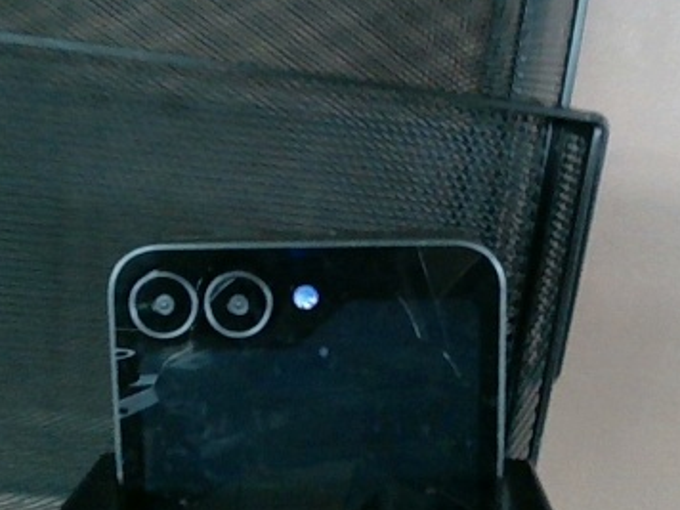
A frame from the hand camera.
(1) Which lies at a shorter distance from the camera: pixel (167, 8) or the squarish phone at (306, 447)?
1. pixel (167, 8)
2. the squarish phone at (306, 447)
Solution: 2. the squarish phone at (306, 447)
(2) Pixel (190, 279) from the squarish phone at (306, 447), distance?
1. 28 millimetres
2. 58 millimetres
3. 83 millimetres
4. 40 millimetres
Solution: 4. 40 millimetres
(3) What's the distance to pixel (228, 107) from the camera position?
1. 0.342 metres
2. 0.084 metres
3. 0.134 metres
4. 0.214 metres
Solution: 1. 0.342 metres
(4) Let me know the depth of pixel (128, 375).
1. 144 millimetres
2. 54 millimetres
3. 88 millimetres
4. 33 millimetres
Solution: 1. 144 millimetres
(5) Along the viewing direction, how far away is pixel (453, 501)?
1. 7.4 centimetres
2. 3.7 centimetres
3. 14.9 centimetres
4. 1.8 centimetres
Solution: 3. 14.9 centimetres
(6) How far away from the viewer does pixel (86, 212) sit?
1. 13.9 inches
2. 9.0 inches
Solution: 1. 13.9 inches
